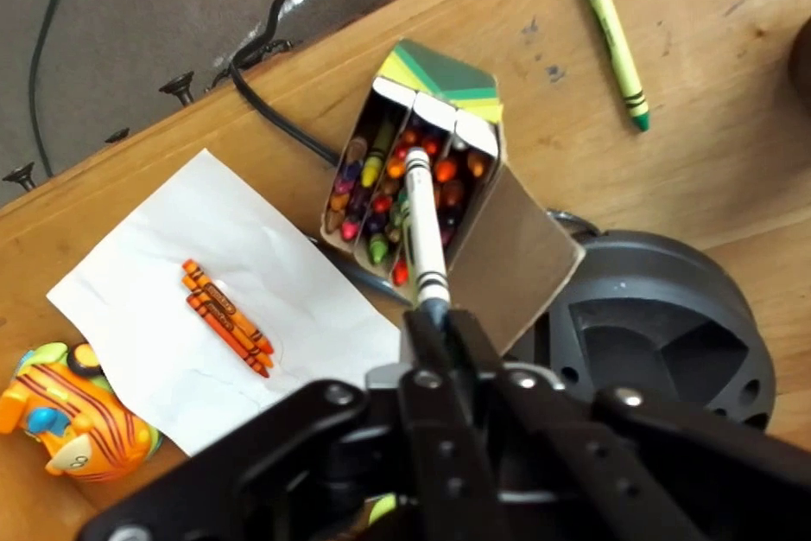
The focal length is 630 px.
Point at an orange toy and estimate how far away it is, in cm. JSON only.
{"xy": [98, 441], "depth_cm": 47.1}
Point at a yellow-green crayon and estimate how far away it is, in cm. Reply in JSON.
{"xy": [375, 160], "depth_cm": 27.8}
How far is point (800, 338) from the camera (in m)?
0.37
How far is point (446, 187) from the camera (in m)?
0.26
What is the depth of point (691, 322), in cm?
35.0
